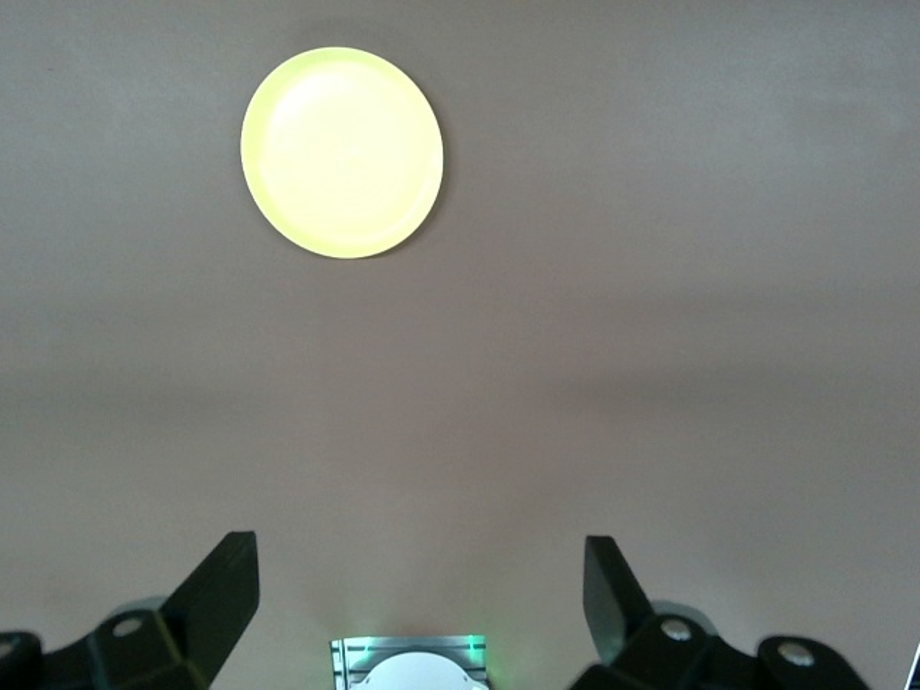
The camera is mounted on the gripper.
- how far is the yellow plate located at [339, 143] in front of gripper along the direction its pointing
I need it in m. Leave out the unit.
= 0.383
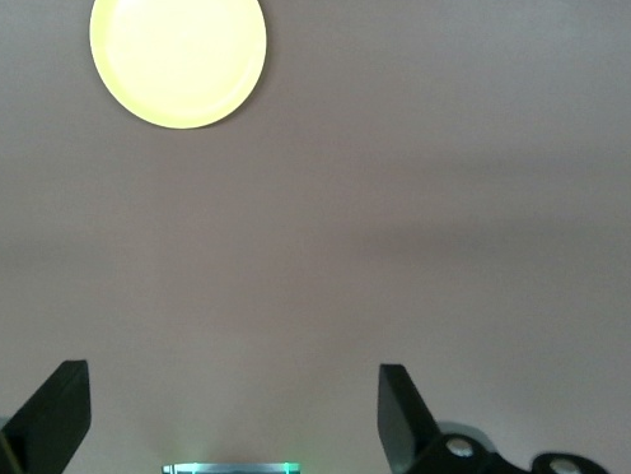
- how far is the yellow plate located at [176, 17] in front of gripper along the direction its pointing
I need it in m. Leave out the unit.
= 0.386
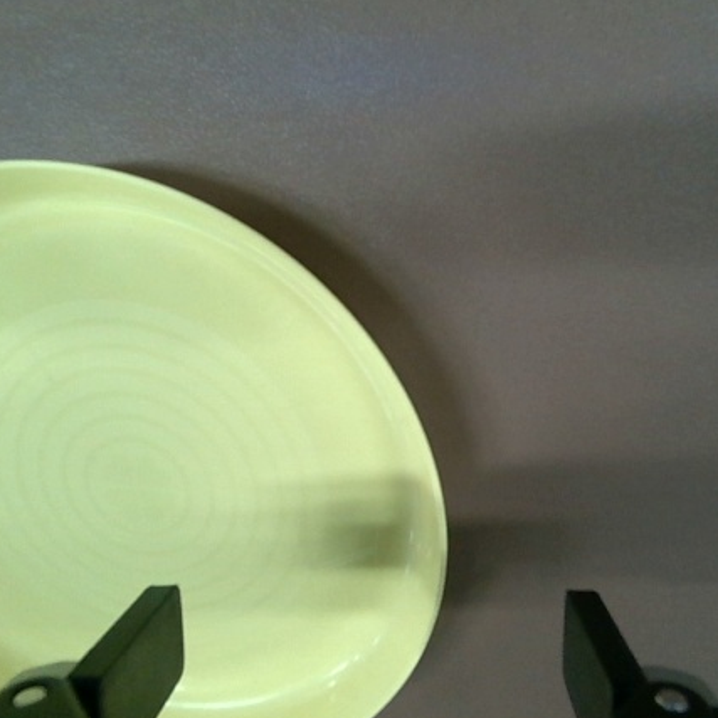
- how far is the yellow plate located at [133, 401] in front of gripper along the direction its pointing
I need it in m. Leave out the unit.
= 0.016
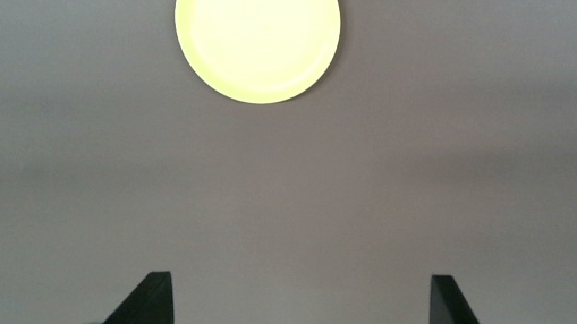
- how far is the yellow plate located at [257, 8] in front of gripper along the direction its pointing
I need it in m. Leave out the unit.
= 0.355
